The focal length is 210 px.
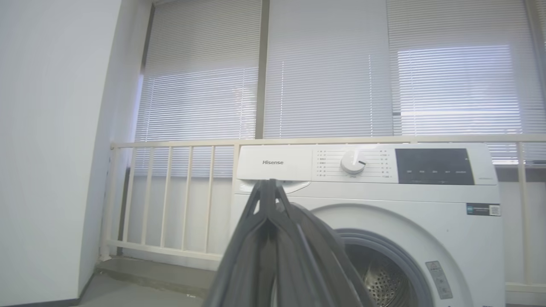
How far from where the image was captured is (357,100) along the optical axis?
1.229m

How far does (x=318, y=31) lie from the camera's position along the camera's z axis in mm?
1328

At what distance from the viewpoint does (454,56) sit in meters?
1.122

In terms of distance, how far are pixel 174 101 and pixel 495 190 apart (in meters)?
1.677

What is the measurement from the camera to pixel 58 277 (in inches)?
40.61

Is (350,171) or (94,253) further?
(94,253)

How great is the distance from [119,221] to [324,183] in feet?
5.581

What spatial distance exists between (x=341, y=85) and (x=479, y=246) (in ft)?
3.440

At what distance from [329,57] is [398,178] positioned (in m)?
1.066

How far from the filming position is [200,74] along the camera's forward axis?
4.938 feet

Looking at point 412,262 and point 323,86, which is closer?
point 412,262

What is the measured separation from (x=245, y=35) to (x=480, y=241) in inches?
61.56

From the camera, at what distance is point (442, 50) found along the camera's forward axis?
3.741 ft

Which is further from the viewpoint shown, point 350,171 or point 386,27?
point 386,27

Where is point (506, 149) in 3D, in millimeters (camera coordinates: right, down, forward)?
(1198, -8, 1011)

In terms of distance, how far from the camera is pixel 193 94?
59.02 inches

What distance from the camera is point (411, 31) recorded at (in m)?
1.190

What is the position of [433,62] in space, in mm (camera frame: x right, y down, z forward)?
(914, -497, 1148)

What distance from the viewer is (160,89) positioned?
5.178ft

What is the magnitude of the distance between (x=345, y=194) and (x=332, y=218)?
2.38 inches

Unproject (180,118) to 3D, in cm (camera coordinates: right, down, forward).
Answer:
(-64.8, -22.7, 149.9)
